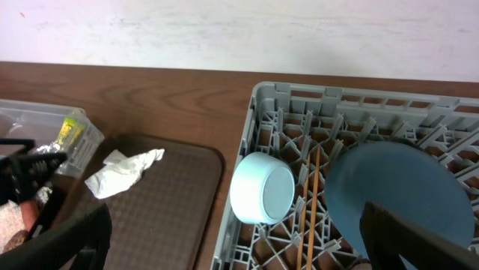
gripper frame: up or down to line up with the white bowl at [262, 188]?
Down
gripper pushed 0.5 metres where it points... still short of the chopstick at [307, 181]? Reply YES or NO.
NO
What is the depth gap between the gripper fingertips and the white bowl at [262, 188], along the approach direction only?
0.216 metres
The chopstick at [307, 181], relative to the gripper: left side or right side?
Right
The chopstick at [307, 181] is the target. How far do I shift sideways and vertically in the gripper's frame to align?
Right by 0.128 metres, then down by 0.196 metres
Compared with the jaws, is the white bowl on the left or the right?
Right
